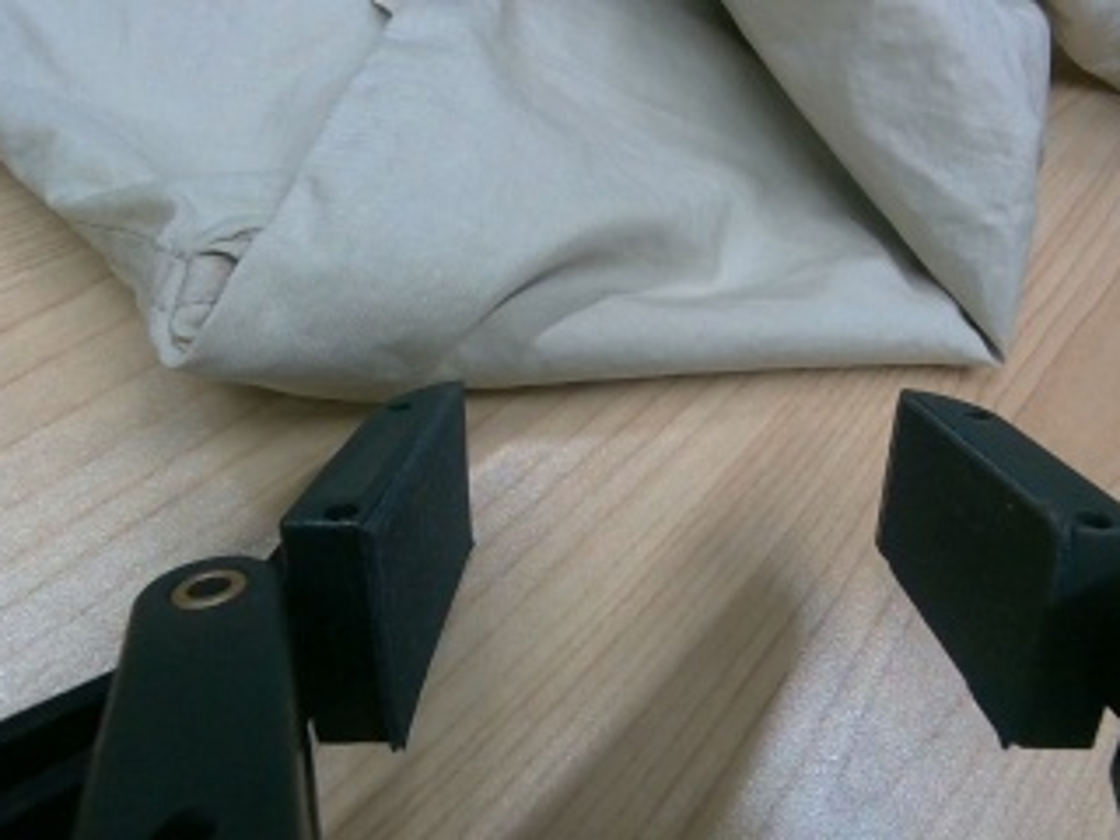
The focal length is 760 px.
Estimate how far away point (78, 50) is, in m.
0.125
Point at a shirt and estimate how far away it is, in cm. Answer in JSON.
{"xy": [568, 194], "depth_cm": 11.5}
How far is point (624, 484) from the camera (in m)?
0.119
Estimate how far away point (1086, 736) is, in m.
0.072
